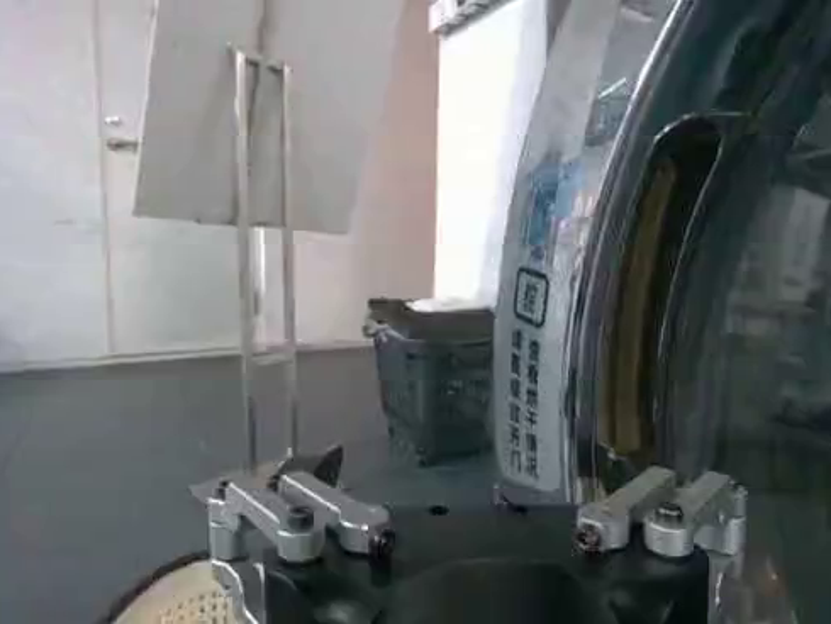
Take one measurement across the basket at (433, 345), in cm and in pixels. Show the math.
True span ≈ 43.0 cm
Edge pixels: (429, 312), (429, 465)
Apparent span = 465 − 312 = 153 px
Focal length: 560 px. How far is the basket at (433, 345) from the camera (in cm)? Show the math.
Distance = focal length × true span / apparent span = 560 × 43.0 / 153 = 157.4 cm
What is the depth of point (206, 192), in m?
1.264
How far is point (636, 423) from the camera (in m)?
0.212
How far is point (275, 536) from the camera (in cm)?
12.4
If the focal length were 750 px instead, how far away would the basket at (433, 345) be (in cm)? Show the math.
Distance = focal length × true span / apparent span = 750 × 43.0 / 153 = 210.8 cm
